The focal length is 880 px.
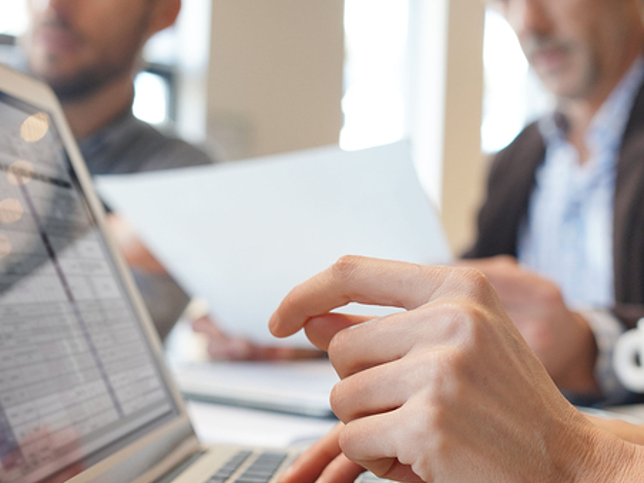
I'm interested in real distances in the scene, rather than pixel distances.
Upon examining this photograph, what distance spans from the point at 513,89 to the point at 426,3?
93 cm

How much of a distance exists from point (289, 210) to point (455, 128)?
4.22m

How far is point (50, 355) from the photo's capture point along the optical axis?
17.2 inches

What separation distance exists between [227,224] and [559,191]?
916 millimetres

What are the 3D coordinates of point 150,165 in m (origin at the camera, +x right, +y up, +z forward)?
(-0.26, 0.11, 1.36)

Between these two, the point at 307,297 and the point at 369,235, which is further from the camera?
the point at 369,235

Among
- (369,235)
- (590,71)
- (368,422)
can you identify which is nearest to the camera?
(368,422)

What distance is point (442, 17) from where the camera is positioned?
4.89 metres

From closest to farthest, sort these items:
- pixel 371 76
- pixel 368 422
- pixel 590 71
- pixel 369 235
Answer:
pixel 368 422 → pixel 369 235 → pixel 590 71 → pixel 371 76

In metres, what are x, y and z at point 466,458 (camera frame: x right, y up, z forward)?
(0.06, -0.09, 0.37)

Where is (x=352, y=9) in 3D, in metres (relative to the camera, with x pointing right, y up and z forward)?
(0.16, 1.16, 4.47)

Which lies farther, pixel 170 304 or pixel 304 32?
pixel 304 32

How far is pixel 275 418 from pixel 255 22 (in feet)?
10.8

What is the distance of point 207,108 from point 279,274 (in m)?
2.95

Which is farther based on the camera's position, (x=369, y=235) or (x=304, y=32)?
(x=304, y=32)

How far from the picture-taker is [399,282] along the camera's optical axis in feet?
1.31

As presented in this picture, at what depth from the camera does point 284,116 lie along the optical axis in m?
4.06

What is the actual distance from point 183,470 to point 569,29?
3.95 feet

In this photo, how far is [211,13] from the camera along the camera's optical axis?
149 inches

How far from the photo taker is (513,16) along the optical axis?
1.57m

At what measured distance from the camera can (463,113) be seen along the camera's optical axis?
16.4 feet

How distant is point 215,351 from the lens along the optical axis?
1.26 metres

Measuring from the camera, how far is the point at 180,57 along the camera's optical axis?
384 centimetres
